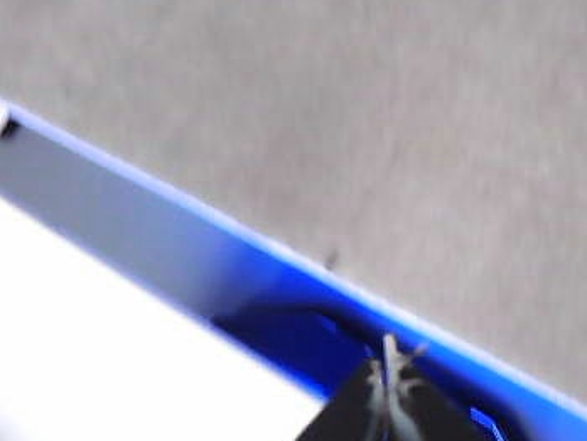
| distance from camera to the surface at [27, 63] (centimetres) | 43 |
| estimated depth of the surface at [32, 26] (centimetres) | 43 |
| depth to the surface at [427, 409] (centimetres) | 11 |
| nearer the camera, the surface at [312, 438] or the surface at [282, 93] | surface at [312, 438] |
| the surface at [490, 157] observed depth (centimetres) | 33 |
| the surface at [299, 49] camera range (centimetres) | 37 |
